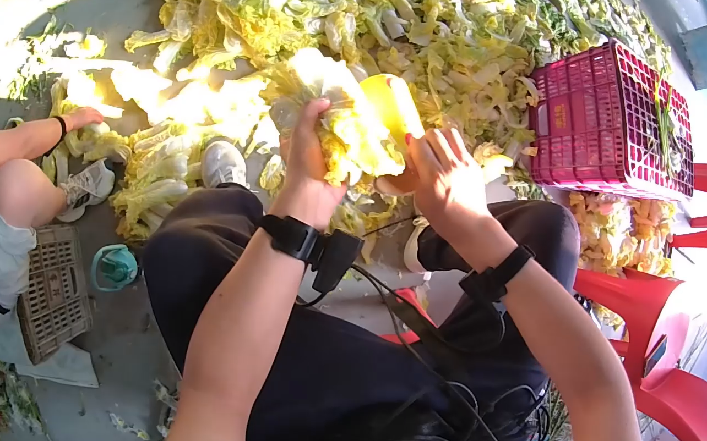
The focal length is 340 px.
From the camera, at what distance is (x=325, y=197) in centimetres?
36.2

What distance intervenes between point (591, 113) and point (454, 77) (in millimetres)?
426

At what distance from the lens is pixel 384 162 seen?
0.34 meters

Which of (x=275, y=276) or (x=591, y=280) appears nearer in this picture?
(x=275, y=276)

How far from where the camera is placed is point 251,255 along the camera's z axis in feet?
1.09

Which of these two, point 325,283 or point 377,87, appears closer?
point 325,283

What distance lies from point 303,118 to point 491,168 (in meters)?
0.76

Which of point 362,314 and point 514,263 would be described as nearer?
point 514,263

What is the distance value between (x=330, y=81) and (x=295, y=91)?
0.05m

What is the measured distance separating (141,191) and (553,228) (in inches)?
36.73

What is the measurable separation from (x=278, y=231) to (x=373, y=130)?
15.1 cm

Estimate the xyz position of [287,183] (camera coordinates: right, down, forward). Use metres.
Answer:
(-0.070, -0.039, 0.354)

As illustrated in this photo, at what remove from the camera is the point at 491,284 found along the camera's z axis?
360mm

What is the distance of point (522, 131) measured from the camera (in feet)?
3.14

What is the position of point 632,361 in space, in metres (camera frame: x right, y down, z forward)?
(0.824, 0.399, 0.674)

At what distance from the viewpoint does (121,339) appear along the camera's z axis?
869 millimetres

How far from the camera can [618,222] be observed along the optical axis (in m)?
0.99

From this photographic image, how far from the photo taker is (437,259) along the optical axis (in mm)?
816

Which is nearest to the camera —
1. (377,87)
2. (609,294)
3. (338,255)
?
(338,255)

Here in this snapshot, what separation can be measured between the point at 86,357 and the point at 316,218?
112.9 cm

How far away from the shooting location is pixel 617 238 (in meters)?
1.01

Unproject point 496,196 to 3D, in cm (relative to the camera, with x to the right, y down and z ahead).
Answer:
(45.6, -8.3, 101.1)

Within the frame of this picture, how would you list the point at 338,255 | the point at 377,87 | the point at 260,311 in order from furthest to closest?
the point at 377,87 > the point at 338,255 > the point at 260,311
